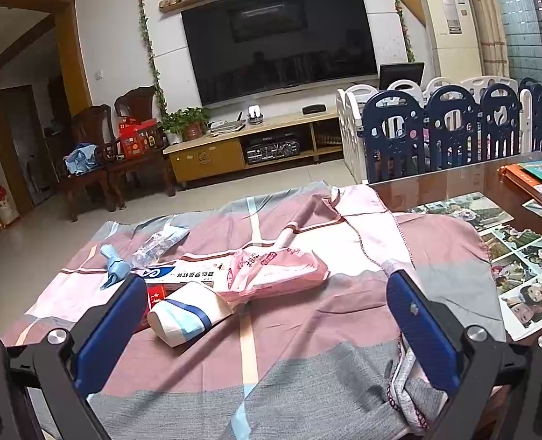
[request] In this picture, how far from the camera is the cup at [187, 315]?
[reply] 0.309 metres
[request] I need to know which of the spot at [304, 372] and the spot at [449, 18] is farther from the camera.
[reply] the spot at [449, 18]
[request] What's nearer the camera in this picture, the spot at [116, 284] or the spot at [392, 172]?
[reply] the spot at [116, 284]
